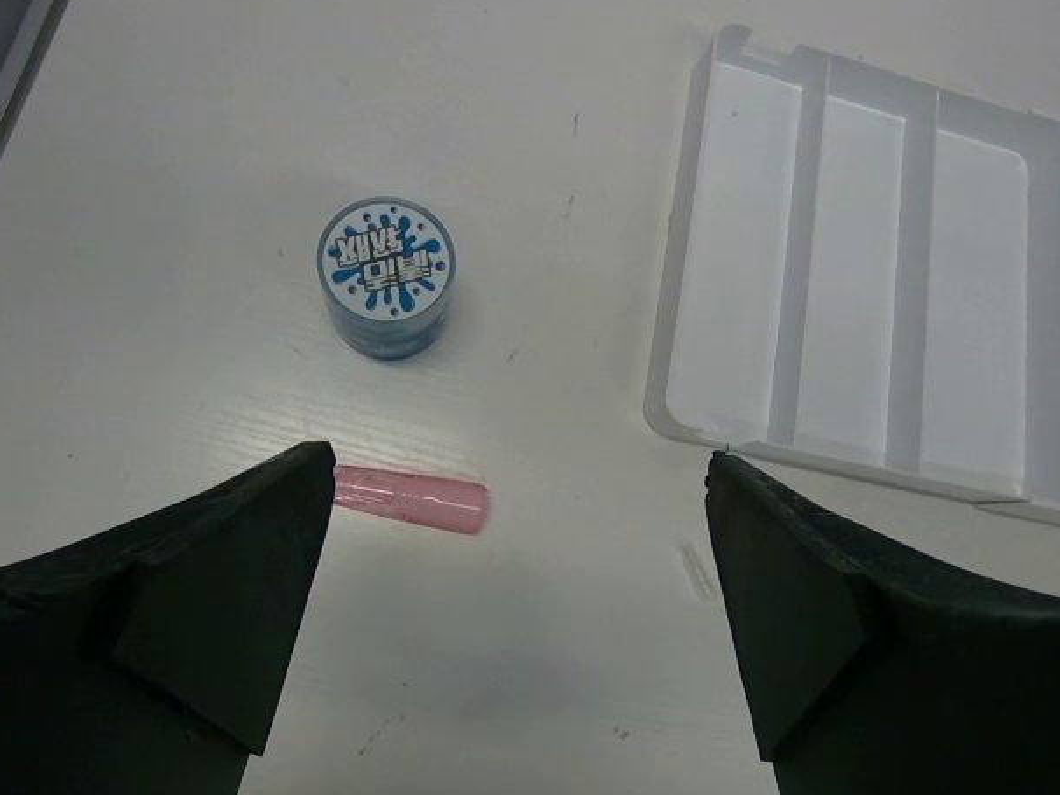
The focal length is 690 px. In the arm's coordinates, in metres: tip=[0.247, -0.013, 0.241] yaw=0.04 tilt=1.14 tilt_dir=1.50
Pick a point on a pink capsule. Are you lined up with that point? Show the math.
Pink capsule: pixel (412, 498)
Going straight down, the gripper lands at: (440, 518)
Error right in the image: about -0.015 m
Error up in the image: about 0.011 m
Image right, in the arm's axes = (cos(yaw), sin(yaw)) = (cos(0.04), sin(0.04)) = (0.999, 0.040)
Image up, in the arm's axes = (-sin(yaw), cos(yaw)) = (-0.040, 0.999)
Move = error right * image right + error up * image up = -0.015 * (0.999, 0.040) + 0.011 * (-0.040, 0.999) = (-0.015, 0.010) m
Goal = tip + move = (0.247, -0.013) + (-0.015, 0.010) = (0.232, -0.003) m
Length of the move = sqrt((-0.015)^2 + 0.010^2) = 0.018 m
Lined up (within 0.02 m)? 0.018 < 0.02, so yes
